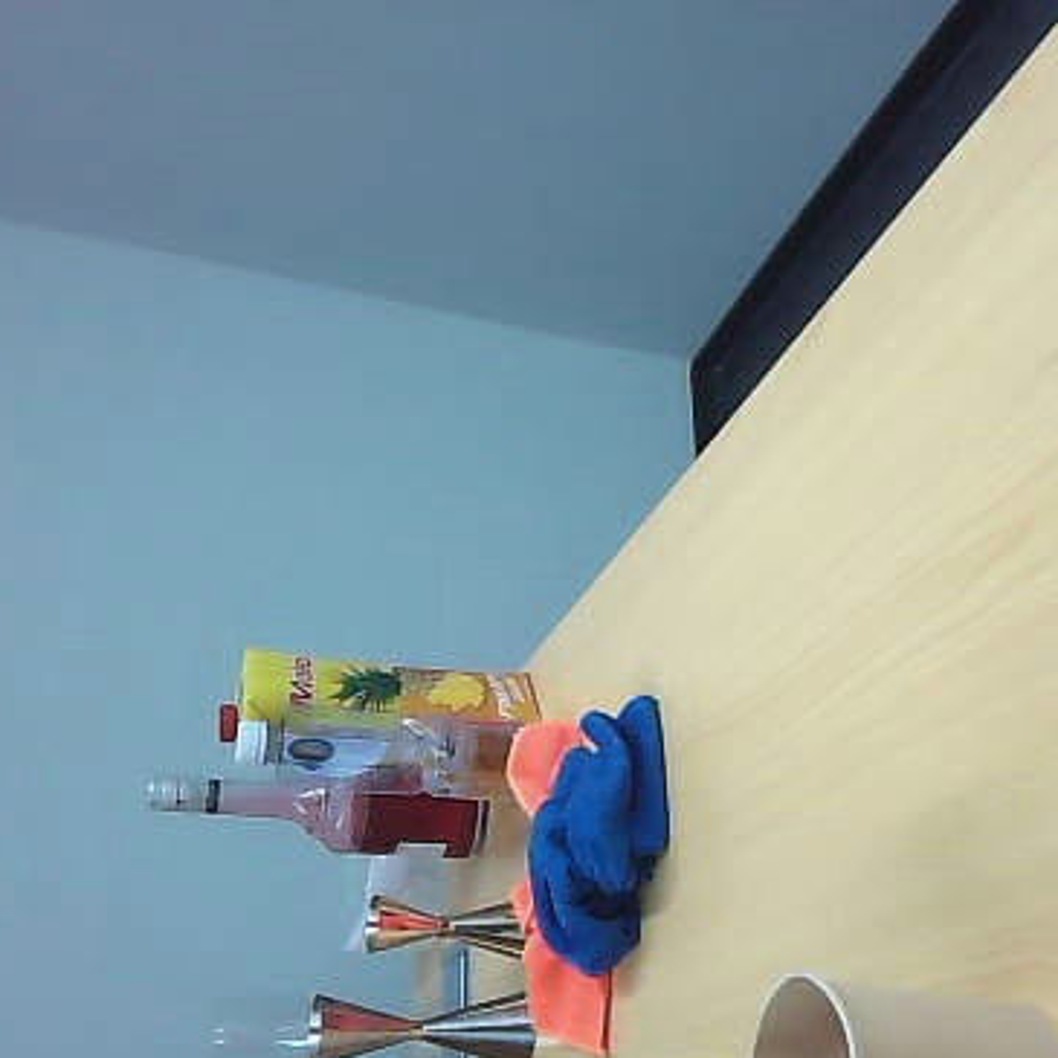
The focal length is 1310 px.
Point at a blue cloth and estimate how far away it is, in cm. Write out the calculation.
Position in the image: (601, 824)
Edges: (562, 958), (641, 697)
Apparent size = √((641 − 562)² + (958 − 697)²) = 273 px
Actual size ≈ 17.3 cm
Distance from the camera = focal length × actual size ÷ apparent size = 1310 × 17.3 ÷ 273 = 83.0 cm
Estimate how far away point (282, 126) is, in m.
2.130
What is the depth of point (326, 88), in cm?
207.4
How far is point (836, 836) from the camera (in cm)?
62.3
